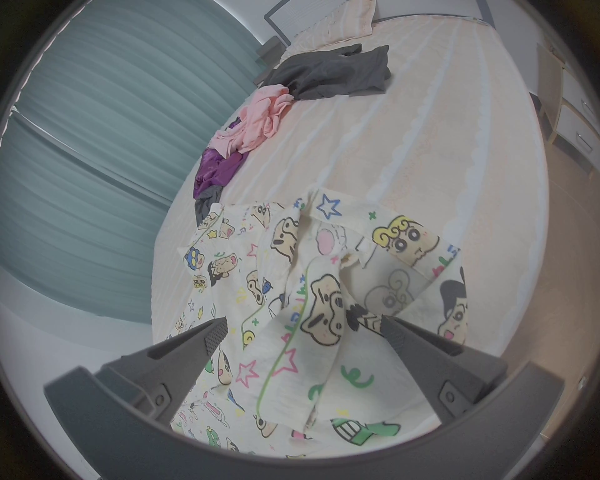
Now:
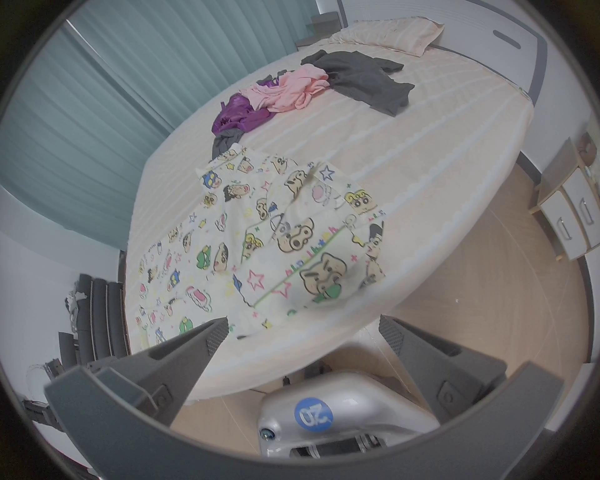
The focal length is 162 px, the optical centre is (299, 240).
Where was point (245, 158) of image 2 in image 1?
[223, 220]
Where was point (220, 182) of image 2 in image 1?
[203, 259]
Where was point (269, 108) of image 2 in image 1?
[239, 150]
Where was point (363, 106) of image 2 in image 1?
[340, 98]
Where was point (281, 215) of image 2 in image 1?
[281, 297]
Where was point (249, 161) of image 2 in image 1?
[228, 222]
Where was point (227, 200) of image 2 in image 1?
[213, 283]
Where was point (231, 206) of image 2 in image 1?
[218, 292]
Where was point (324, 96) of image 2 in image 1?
[292, 111]
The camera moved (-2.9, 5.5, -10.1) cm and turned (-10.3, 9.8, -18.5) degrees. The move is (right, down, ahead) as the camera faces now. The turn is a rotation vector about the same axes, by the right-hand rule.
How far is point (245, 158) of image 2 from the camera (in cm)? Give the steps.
In image 1: (223, 220)
Lens distortion: too large to triangulate
Estimated depth: about 33.1 cm
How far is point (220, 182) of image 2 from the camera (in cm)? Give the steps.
In image 1: (203, 259)
Lens distortion: too large to triangulate
Estimated depth: about 31.9 cm
